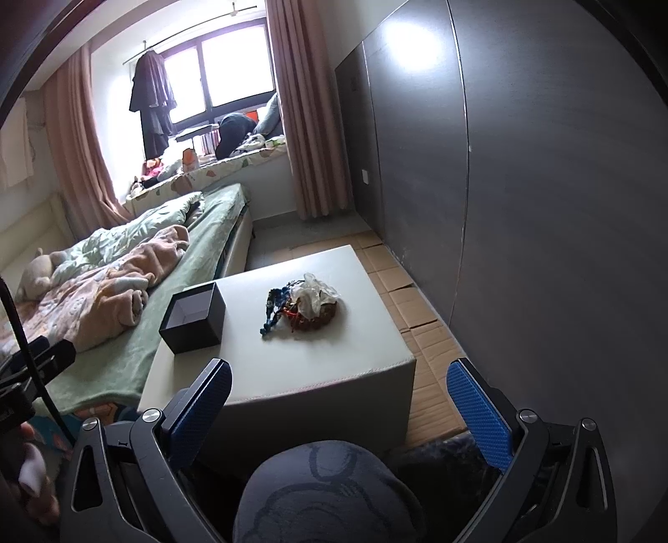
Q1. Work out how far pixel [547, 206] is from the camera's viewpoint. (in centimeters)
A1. It's about 35.0 cm away.

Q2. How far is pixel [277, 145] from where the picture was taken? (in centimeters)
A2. It's about 167.4 cm away.

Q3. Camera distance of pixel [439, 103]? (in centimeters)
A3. 56.3 cm or so.

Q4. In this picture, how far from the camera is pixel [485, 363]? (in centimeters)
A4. Around 68.2 cm.

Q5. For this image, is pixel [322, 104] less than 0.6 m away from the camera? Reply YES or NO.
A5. NO

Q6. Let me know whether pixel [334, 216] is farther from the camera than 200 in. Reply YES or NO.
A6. NO

